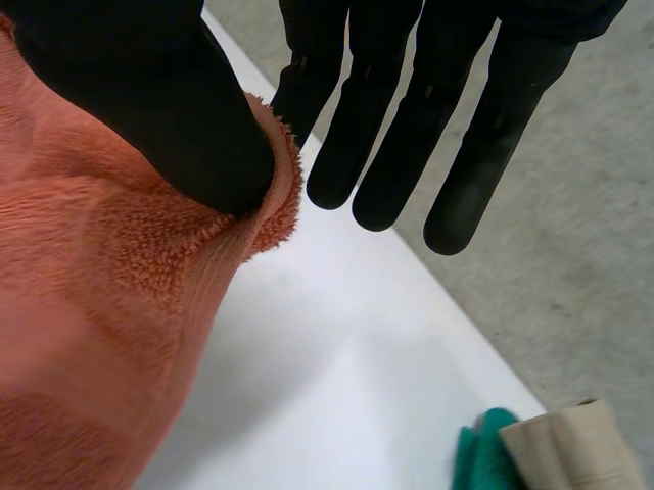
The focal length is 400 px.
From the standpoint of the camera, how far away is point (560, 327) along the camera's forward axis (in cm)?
55.8

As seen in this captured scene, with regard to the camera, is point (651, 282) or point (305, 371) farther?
point (651, 282)

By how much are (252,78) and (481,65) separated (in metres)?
0.365

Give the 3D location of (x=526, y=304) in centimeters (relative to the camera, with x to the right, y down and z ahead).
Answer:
(29.2, 9.0, 57.5)

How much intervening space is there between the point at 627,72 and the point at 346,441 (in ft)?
1.782

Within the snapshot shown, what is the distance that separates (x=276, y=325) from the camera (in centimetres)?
29.1

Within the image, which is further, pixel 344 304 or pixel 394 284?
pixel 394 284

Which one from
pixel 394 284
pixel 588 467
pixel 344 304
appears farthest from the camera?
pixel 394 284

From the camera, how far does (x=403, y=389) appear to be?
34.7 cm

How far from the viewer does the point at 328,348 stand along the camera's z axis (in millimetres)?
315

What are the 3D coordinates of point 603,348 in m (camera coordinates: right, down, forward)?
(0.377, 0.144, 0.537)

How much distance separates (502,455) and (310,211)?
29.6 centimetres

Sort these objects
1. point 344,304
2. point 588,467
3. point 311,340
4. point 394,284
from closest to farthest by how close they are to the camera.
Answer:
point 588,467, point 311,340, point 344,304, point 394,284

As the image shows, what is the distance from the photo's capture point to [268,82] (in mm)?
721

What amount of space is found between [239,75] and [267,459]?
0.595 m

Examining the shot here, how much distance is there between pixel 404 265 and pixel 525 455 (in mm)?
339

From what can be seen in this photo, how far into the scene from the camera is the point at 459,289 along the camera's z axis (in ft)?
2.020

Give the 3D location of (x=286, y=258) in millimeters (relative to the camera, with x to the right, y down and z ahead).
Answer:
(-33, 15, 360)

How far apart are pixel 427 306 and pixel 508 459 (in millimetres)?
244

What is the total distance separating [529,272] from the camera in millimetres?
567

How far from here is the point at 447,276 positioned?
2.041ft

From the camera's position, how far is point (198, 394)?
0.212 m

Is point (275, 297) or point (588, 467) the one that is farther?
point (275, 297)
